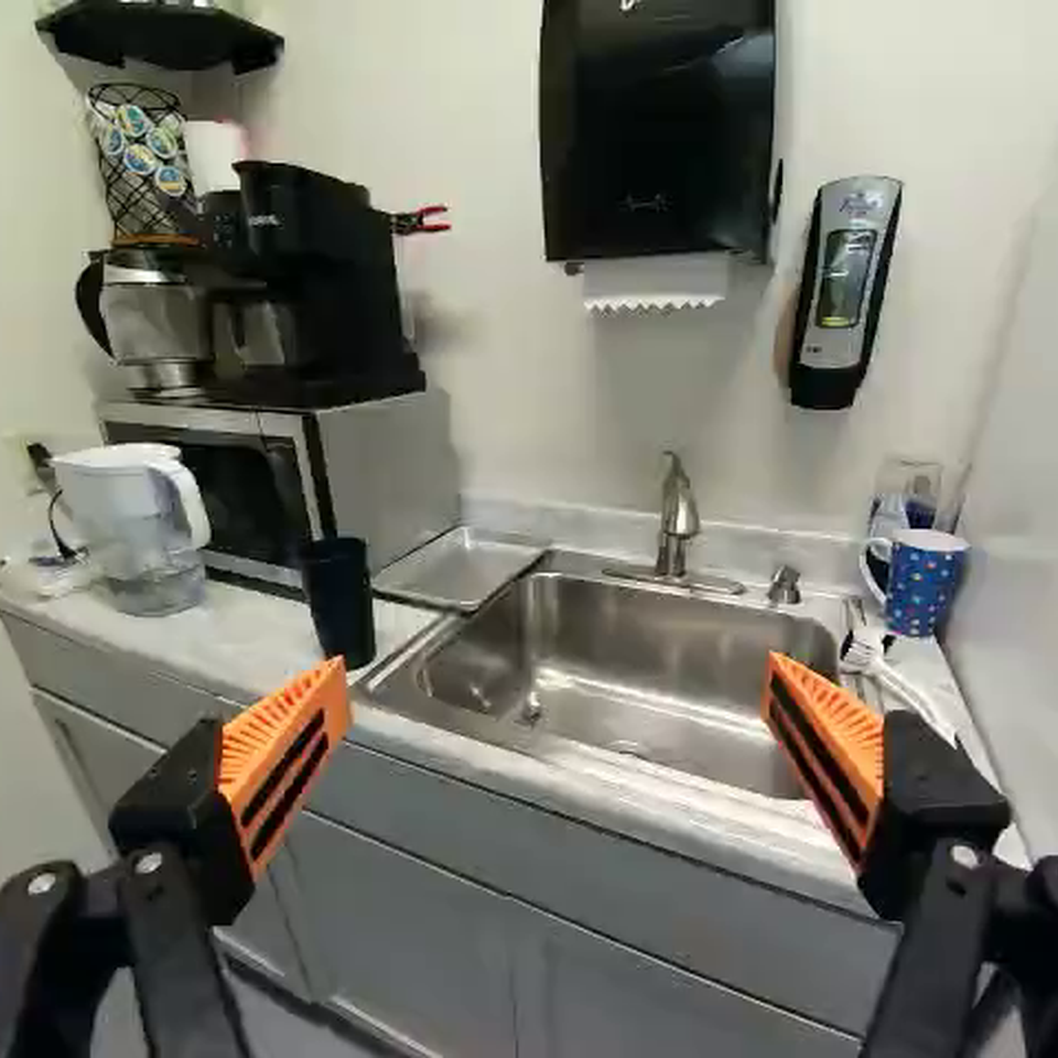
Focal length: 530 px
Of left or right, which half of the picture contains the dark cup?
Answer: left
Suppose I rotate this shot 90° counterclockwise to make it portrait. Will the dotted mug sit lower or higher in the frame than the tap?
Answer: higher
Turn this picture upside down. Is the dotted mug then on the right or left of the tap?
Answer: left
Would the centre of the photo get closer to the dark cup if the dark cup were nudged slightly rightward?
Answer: yes
